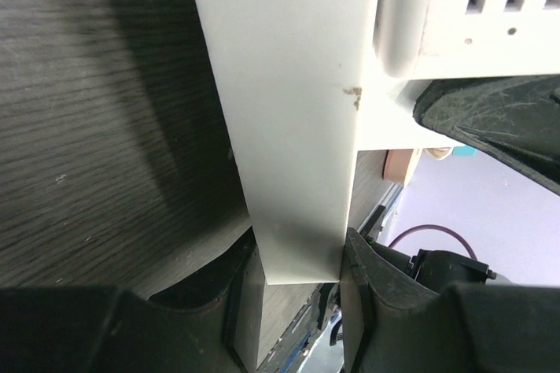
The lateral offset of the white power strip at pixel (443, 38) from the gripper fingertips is 3.0cm right.
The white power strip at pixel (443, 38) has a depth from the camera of 6.7cm.
